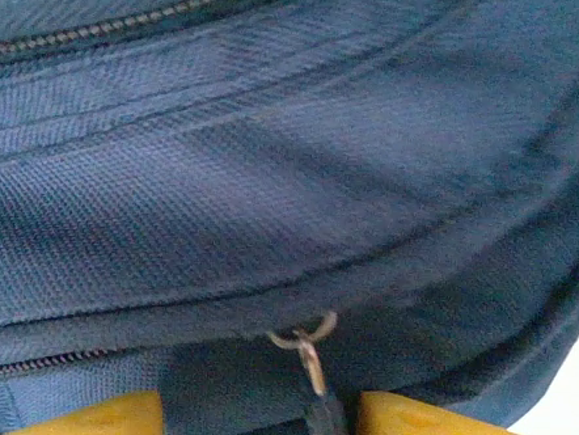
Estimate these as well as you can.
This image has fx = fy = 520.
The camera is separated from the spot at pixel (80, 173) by 8.9 cm.
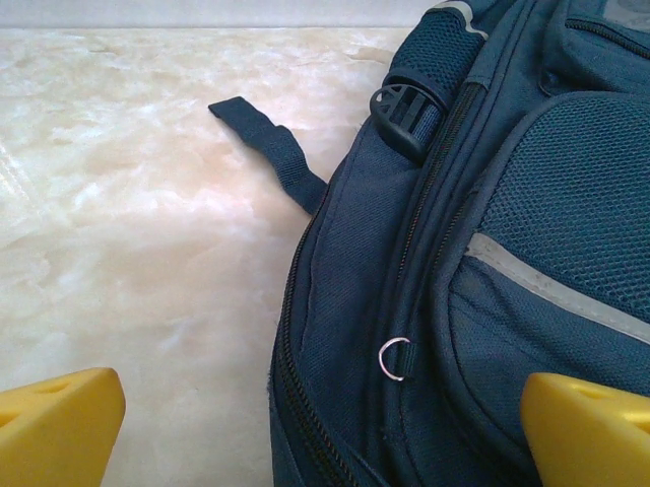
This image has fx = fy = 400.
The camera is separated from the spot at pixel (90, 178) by 22.5 cm.
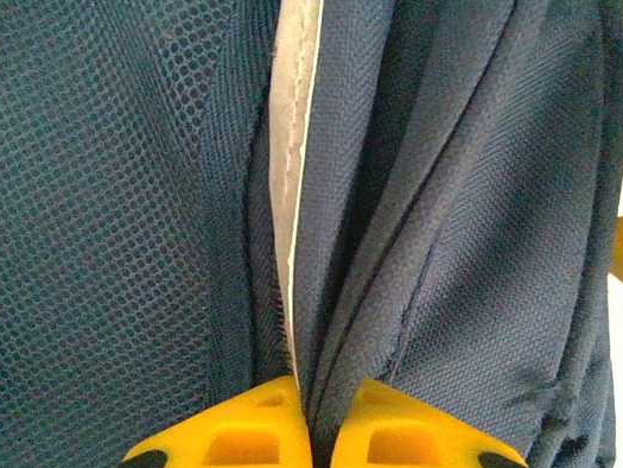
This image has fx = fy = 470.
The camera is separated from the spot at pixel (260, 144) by 9.3 cm.
